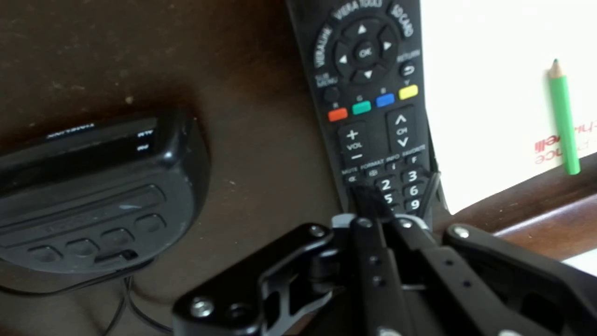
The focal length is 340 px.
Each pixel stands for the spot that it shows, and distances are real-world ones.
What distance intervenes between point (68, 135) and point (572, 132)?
0.26 meters

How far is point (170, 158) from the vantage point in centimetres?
13.6

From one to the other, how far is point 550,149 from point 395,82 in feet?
0.41

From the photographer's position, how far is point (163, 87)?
15.5cm

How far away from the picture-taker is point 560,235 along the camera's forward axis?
0.23 meters

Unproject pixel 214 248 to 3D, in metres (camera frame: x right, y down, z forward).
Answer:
(-0.055, 0.051, 0.222)

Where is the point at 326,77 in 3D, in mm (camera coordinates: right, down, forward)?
(11, -37, 138)

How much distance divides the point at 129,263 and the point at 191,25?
4.41 inches

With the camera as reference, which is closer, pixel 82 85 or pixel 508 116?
pixel 82 85

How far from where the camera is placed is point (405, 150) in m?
0.17

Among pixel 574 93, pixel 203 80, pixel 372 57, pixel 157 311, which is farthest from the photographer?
pixel 157 311

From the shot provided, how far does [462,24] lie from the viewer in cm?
15.4

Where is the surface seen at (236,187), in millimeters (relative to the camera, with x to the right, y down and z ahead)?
(-36, 10, 195)

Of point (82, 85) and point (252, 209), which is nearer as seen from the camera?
point (82, 85)

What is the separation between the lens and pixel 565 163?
208 mm

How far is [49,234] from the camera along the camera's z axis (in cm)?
13.9

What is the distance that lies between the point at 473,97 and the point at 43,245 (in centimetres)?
21.0

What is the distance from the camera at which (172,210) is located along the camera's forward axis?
0.15 meters

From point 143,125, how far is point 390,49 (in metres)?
0.11

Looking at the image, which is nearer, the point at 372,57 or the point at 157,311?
the point at 372,57

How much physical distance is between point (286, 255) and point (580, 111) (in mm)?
190

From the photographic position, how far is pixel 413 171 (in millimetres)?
173

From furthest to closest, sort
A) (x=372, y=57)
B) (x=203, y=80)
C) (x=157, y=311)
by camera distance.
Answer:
(x=157, y=311)
(x=203, y=80)
(x=372, y=57)
